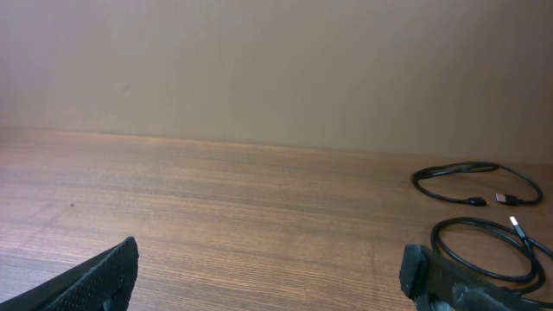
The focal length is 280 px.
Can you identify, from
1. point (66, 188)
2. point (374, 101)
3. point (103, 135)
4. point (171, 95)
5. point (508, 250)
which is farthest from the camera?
point (103, 135)

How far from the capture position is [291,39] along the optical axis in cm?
54.8

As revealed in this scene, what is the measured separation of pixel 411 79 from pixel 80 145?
73.0 centimetres

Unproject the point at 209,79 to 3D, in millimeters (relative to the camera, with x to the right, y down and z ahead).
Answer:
(-139, -165, 608)

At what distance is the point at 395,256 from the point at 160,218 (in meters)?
0.323

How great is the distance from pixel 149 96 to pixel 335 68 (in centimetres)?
42.4

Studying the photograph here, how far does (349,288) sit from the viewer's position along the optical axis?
30.2cm

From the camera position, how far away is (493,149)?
578mm

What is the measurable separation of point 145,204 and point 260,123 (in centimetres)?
30.0

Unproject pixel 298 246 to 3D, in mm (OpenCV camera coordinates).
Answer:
(32, 118, 359)

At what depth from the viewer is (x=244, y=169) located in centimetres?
54.3

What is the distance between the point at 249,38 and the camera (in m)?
0.559

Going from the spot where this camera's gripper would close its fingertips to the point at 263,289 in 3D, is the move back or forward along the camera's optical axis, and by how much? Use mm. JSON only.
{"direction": "forward", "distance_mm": 204}

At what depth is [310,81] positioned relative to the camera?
577 mm

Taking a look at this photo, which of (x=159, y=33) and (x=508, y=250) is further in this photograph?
(x=159, y=33)

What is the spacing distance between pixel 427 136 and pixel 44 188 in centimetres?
73.0

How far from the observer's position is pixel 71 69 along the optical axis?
65.0cm

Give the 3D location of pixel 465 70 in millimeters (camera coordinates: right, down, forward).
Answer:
(361, -159, 523)

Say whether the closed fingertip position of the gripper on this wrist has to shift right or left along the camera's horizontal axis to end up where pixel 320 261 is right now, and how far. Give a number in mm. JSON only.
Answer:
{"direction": "right", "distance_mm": 56}

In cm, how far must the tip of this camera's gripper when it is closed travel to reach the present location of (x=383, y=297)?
25.6

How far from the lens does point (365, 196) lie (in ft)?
1.523

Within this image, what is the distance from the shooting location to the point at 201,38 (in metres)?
0.574

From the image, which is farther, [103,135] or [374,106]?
[103,135]

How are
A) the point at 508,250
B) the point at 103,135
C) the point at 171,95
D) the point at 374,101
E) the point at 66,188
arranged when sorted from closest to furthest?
the point at 508,250
the point at 66,188
the point at 374,101
the point at 171,95
the point at 103,135

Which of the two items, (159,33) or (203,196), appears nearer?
(203,196)

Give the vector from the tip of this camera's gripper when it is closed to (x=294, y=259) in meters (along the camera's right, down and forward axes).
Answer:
(0.025, 0.092, 0.244)
